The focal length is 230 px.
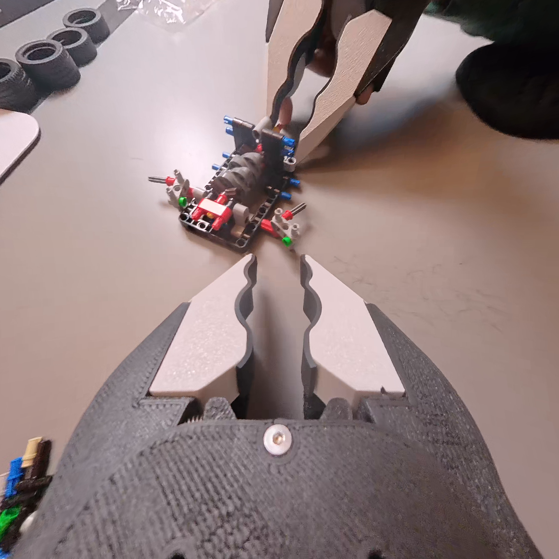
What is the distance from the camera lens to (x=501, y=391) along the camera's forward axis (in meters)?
0.141

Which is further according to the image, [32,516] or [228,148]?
[228,148]

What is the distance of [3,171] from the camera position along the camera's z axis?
193 mm

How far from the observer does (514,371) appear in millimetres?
146

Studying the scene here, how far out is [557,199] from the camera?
196mm

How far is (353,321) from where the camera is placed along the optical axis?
0.281ft

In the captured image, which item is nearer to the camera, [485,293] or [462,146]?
[485,293]

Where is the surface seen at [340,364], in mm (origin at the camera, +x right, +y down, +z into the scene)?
(18, 26, 71)

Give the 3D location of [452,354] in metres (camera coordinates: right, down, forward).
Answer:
(0.110, 0.048, 0.149)

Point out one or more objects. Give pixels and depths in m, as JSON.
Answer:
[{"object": "red block", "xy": [212, 208], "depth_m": 0.157}]

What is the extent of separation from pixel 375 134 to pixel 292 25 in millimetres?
110

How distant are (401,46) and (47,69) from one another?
0.309 m

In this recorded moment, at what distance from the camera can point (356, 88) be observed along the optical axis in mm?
160

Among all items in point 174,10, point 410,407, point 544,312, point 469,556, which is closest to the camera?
point 469,556

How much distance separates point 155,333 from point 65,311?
4.89 inches

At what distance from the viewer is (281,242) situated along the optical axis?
17.7 centimetres

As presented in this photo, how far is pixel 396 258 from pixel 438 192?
77mm

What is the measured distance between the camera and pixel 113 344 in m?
0.148
